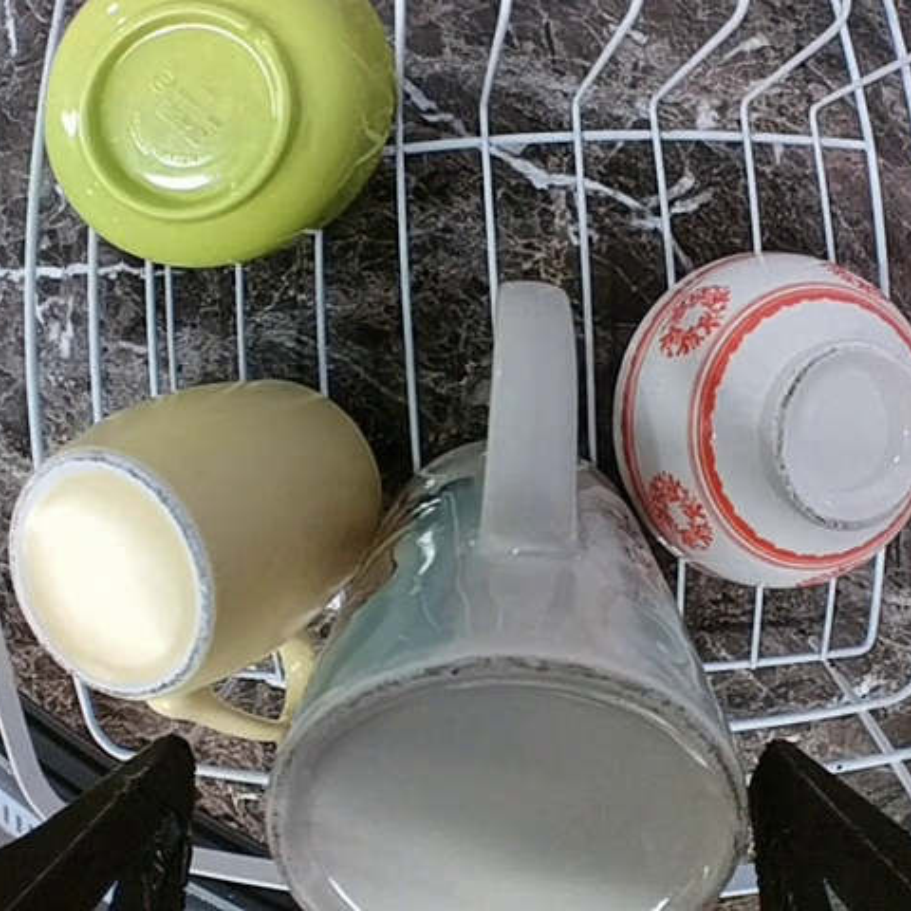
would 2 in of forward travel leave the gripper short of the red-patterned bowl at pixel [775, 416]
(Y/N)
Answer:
Y
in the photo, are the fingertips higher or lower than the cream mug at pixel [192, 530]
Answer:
The fingertips are lower in the photo.
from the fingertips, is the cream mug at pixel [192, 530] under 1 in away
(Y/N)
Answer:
N
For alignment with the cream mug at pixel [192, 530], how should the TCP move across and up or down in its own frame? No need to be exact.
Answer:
It's 2 in left and 1 in up.
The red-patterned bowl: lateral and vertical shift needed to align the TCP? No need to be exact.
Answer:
Move 3 in right and 1 in up.
